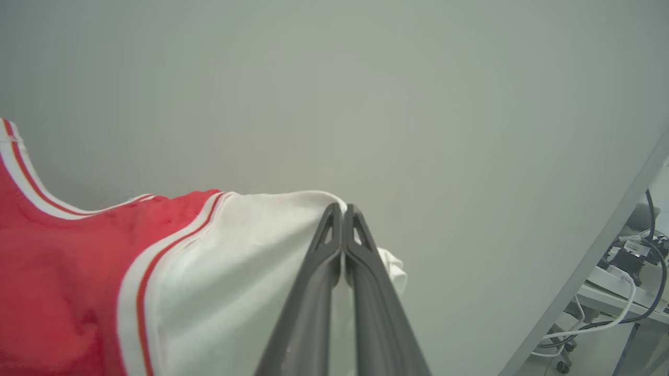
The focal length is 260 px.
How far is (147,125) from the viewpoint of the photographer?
30.9 cm

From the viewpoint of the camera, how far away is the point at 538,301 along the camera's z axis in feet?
1.11

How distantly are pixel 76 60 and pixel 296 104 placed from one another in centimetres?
26.9

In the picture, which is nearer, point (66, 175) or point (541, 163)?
point (541, 163)

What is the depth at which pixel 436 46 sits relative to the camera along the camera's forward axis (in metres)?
0.27

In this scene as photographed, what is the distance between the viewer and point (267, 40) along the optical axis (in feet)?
0.91

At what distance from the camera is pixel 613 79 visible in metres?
0.27

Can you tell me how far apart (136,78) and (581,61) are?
1.641 feet

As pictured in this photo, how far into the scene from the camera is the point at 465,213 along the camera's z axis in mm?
323

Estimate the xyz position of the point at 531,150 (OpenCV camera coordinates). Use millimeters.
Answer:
(230, -42, 292)

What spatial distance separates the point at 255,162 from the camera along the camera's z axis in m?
0.32

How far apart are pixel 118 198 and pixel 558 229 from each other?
57.4cm

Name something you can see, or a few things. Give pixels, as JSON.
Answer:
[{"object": "power strip", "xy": [622, 282]}]

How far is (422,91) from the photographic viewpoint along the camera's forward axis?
28.5cm

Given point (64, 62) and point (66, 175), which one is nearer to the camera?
point (64, 62)

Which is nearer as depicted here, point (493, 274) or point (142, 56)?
point (142, 56)

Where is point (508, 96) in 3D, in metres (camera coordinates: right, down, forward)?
(0.194, -0.100, 0.279)

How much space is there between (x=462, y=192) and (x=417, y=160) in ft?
0.23
